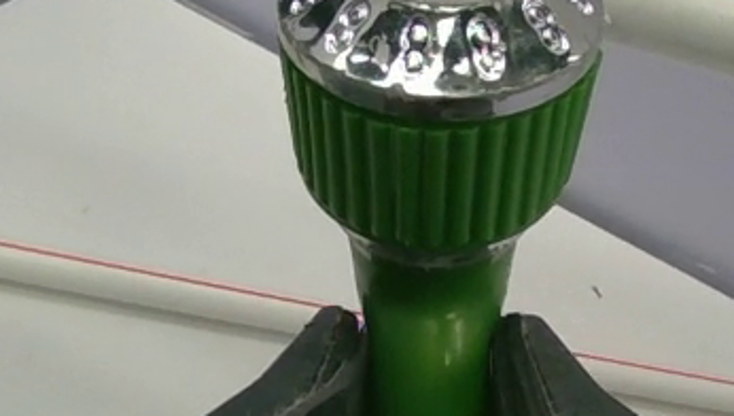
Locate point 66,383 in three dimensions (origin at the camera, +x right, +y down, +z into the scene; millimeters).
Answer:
(-170, 101, 540)

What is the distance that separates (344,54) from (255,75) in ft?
2.250

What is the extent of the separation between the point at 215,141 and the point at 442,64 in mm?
622

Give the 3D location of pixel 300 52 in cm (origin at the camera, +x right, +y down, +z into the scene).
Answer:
(-0.7, -1.8, 10.5)

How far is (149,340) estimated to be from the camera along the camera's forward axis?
0.570m

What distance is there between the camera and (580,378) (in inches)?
4.31

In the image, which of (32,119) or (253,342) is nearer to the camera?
(253,342)

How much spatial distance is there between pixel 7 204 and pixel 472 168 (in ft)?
1.882

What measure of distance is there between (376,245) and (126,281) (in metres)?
0.483

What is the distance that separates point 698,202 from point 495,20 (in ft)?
2.143

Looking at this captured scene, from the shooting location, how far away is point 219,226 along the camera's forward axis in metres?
0.649

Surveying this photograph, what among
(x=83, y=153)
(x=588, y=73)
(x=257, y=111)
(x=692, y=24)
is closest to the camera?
(x=588, y=73)

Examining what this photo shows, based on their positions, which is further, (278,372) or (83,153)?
(83,153)

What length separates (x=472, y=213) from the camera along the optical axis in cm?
11.0

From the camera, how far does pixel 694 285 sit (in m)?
0.720

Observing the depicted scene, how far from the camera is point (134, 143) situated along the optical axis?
68.8 cm

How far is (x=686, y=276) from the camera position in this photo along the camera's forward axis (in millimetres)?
726

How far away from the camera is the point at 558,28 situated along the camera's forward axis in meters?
0.104

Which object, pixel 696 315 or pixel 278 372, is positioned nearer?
pixel 278 372

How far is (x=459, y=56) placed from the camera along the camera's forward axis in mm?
101

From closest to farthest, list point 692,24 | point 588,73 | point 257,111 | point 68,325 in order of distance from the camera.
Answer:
point 588,73
point 692,24
point 68,325
point 257,111

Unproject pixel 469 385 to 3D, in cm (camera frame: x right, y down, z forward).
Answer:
(1.5, 2.5, 12.8)

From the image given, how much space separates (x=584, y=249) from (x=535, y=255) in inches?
1.81
